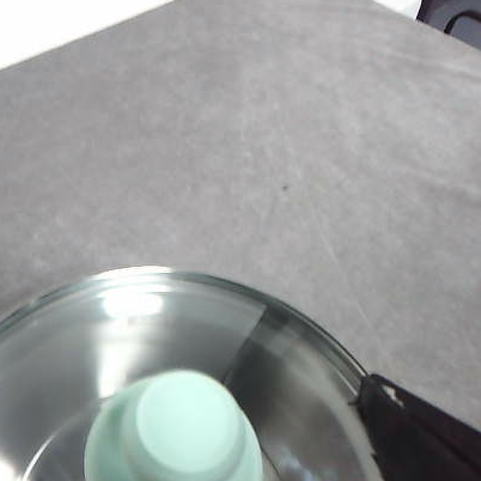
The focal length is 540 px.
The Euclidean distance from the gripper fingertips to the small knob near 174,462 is 1.8 cm.
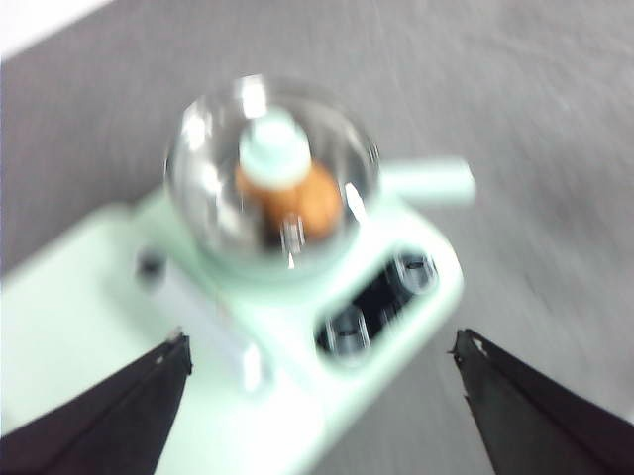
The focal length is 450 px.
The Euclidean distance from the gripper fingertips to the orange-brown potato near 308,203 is 20.6 cm.
